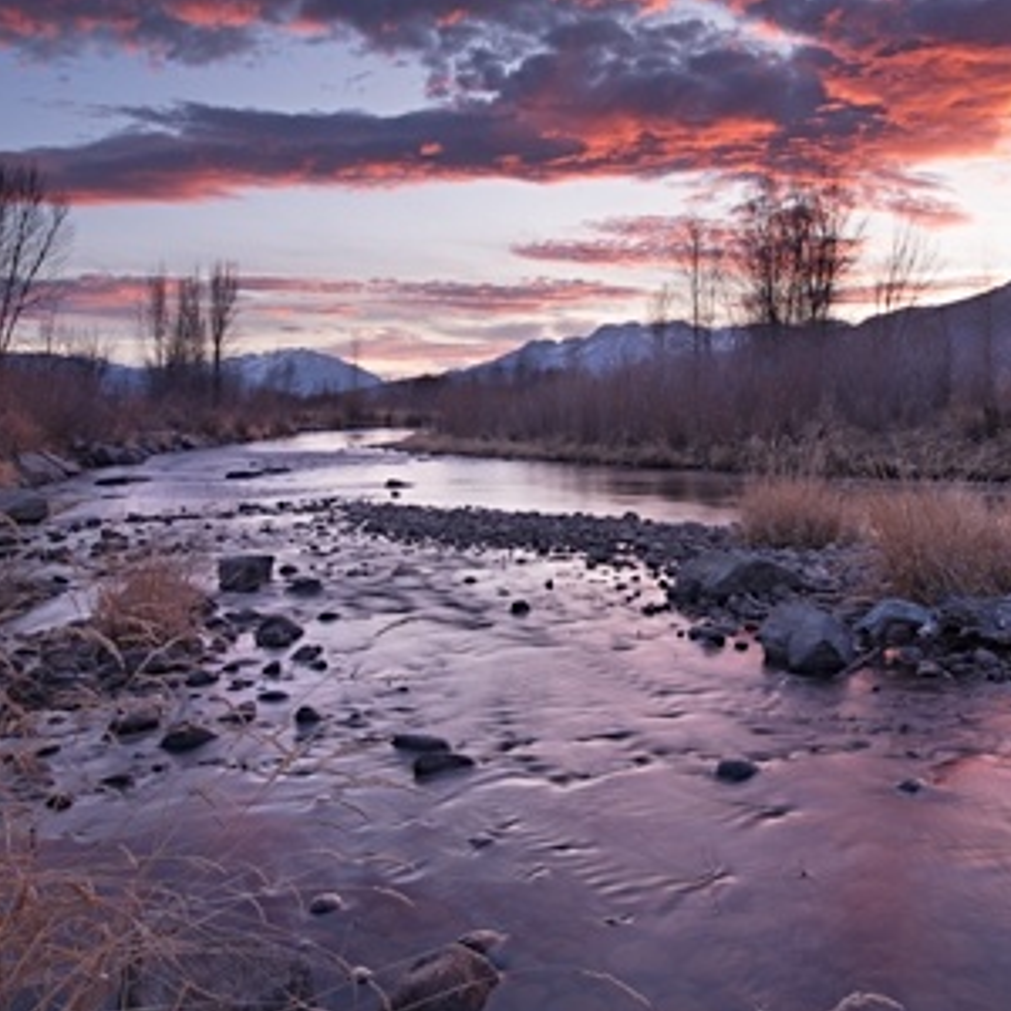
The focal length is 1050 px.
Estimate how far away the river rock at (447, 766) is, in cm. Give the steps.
Opposite edges: (411, 772), (472, 757)
Real size ≈ 31.3 cm
Apparent size = √((472 − 411)² + (772 − 757)²) = 63 px
Depth = focal length × real size / apparent size = 1050 × 31.3 / 63 = 521.7 cm
